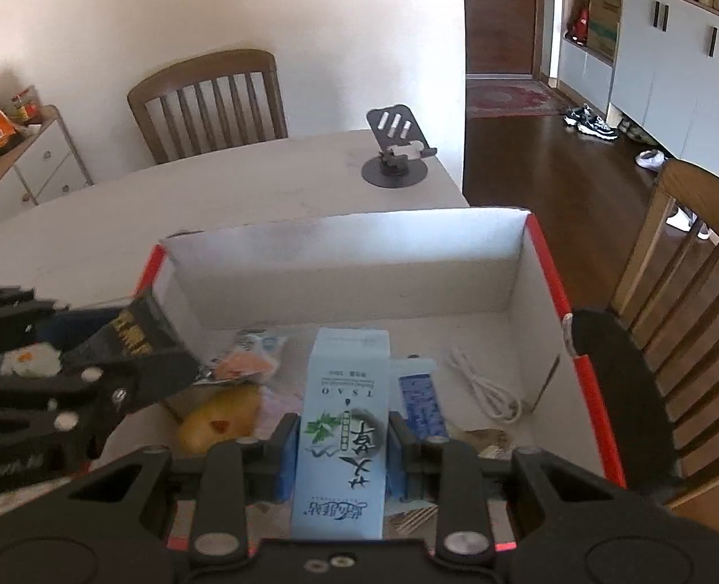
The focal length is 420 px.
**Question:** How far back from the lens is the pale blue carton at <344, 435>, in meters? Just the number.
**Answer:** 0.120

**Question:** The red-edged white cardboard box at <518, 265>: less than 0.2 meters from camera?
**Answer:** no

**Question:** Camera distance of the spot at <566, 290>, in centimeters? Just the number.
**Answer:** 133.9

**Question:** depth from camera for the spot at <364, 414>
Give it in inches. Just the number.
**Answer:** 4.9

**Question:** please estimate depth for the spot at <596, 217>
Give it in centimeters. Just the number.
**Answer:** 159.0

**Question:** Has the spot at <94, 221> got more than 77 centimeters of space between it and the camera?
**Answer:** no

